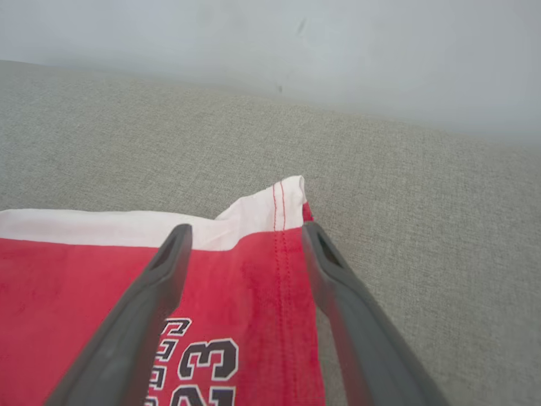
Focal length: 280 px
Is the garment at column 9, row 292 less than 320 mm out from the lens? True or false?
true
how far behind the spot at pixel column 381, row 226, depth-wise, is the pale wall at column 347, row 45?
162 mm
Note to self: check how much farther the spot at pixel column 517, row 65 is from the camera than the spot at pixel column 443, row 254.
126 mm
